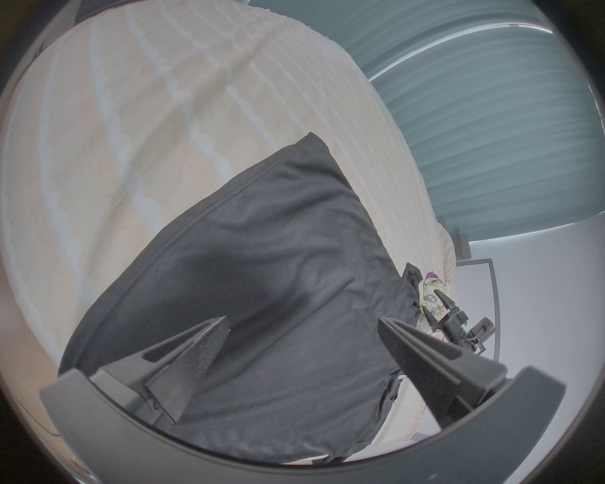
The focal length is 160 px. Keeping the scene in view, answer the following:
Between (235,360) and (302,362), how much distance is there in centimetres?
8.0

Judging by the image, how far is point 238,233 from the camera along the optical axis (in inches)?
5.44

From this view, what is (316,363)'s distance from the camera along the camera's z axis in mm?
171

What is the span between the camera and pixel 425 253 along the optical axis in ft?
2.023

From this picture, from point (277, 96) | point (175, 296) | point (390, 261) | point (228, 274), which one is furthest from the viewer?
point (390, 261)

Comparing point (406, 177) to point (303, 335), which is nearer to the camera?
point (303, 335)

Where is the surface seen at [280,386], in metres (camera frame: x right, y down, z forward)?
(-0.022, 0.151, 0.137)

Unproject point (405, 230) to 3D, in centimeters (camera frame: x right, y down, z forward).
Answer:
(31.2, -3.4, 44.5)

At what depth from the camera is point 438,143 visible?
0.954m

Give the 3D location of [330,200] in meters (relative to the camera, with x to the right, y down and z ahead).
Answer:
(0.040, -0.058, 0.222)

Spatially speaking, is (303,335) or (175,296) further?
(303,335)

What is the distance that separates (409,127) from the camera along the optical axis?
1.006 m

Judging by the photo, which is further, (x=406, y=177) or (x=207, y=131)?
(x=406, y=177)

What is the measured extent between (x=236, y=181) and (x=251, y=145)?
5.4cm

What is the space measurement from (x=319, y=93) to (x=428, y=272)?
775 millimetres

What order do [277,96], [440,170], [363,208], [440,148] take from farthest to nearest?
1. [440,170]
2. [440,148]
3. [363,208]
4. [277,96]

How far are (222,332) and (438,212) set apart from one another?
1952 millimetres

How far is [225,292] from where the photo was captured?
12.3cm

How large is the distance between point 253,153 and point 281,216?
7.8 cm

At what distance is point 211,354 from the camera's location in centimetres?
7.2

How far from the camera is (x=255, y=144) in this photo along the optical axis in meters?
0.165

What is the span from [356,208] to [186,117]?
25.8 cm

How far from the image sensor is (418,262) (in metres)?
0.512
